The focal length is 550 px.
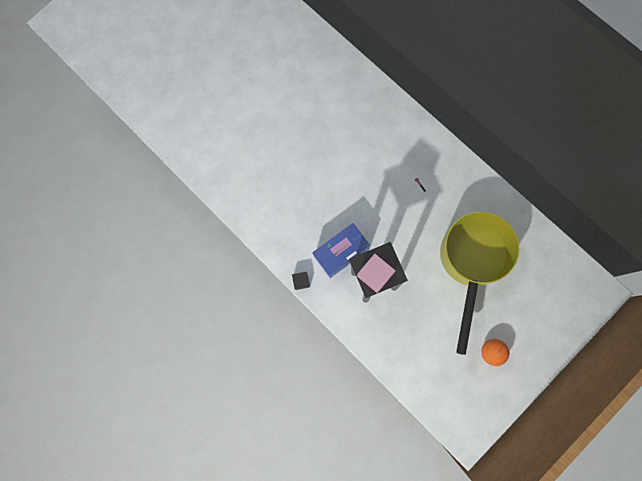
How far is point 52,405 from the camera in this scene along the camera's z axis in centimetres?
214.9

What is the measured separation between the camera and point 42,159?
2.329 m

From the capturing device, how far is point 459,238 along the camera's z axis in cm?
137.8

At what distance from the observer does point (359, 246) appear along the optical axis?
1.318m

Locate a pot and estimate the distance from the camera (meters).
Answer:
[477, 258], 1.367 meters

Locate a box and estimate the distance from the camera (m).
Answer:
(341, 250), 1.319 m

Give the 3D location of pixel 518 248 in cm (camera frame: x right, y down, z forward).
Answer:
(45.7, 2.0, 127.6)

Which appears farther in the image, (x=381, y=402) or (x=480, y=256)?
(x=381, y=402)

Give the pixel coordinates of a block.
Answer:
(375,272)

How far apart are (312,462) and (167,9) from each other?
1.616 m

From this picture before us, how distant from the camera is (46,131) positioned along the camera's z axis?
235.1cm

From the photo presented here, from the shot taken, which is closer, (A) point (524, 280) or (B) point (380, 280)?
(B) point (380, 280)

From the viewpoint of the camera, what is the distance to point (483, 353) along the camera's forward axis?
129.2 cm

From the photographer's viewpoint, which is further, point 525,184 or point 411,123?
point 525,184

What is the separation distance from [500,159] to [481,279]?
0.429 m

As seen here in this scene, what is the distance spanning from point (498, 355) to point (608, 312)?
30.6 centimetres

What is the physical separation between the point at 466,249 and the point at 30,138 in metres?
1.931

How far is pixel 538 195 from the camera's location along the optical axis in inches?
62.36

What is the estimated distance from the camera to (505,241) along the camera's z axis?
1353mm

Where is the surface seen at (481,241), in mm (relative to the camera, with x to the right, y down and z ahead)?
(400, 3, 1374)

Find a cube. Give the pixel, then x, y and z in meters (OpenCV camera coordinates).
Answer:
[300, 280], at (-0.050, 0.099, 1.349)
